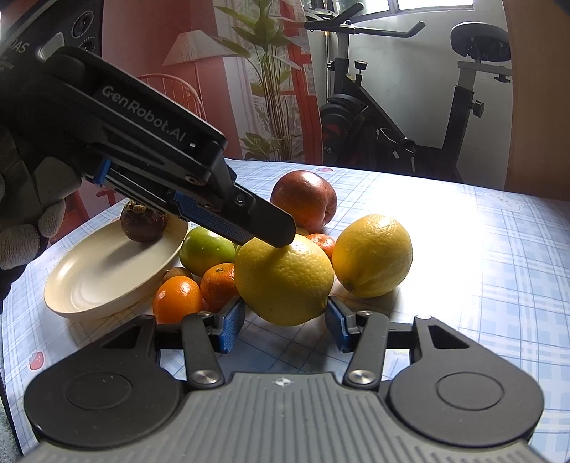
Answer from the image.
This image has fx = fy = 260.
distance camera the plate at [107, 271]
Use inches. Relative to the camera, the plate at [107, 271] sits at a depth of 10.1 in.
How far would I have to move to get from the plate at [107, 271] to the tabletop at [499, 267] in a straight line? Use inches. In the real scene, the plate at [107, 271] and the tabletop at [499, 267] are separated by 15.8 in, point to point.
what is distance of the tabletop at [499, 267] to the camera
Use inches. The estimated depth of the tabletop at [499, 267] from the camera is 7.1 in.
